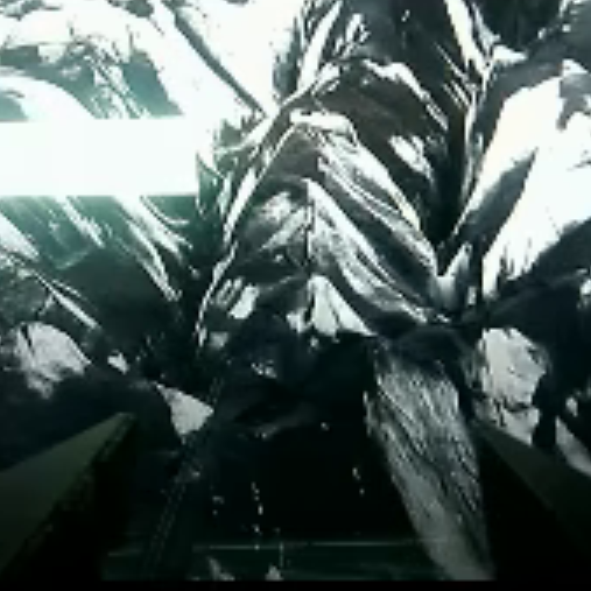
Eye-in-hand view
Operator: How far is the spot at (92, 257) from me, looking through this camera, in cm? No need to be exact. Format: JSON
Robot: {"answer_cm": 31}
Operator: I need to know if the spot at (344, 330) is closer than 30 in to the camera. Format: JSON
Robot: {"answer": true}
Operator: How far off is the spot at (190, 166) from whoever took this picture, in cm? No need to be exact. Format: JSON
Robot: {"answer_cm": 29}
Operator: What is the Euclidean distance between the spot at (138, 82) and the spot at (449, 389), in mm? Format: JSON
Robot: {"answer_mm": 164}
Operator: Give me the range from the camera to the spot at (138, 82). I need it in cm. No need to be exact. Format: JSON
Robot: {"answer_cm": 28}
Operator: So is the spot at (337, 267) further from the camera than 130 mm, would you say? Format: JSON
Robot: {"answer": true}
